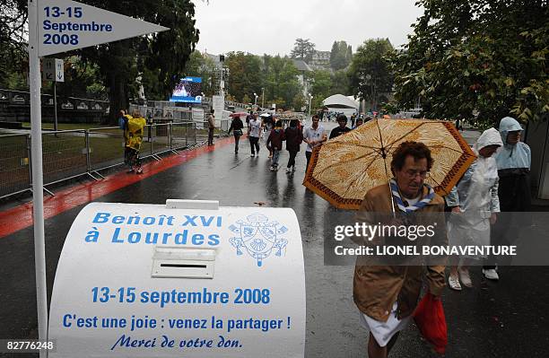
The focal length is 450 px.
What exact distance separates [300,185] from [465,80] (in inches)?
218

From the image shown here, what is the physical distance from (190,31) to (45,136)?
608 inches

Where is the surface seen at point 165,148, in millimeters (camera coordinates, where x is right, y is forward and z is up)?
(-4337, 18016, 1214)

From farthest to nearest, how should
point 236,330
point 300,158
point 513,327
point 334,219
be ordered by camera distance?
point 300,158 > point 334,219 > point 513,327 > point 236,330

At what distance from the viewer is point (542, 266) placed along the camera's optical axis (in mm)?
6516

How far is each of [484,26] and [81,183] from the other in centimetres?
1030

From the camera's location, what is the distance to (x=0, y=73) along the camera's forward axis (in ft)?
74.3

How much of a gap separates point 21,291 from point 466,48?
7.99m

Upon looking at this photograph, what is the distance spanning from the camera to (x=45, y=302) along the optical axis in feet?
9.84

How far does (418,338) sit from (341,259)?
2436 millimetres

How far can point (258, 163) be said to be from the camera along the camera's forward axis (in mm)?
16703

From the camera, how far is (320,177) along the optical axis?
427 cm

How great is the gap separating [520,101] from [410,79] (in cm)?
239

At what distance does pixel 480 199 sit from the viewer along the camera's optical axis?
208 inches

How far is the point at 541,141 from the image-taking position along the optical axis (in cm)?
1095

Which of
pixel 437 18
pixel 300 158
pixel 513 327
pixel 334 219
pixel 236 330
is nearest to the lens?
pixel 236 330

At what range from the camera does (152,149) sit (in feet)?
55.3

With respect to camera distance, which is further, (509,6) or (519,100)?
(509,6)

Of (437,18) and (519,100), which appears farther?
(437,18)

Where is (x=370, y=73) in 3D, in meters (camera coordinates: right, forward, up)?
(16.60, 78.69, 18.40)

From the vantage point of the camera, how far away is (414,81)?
939 centimetres

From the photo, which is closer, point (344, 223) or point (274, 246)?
point (274, 246)

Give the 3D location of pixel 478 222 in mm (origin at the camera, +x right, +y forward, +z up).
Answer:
(2410, 5348, -519)
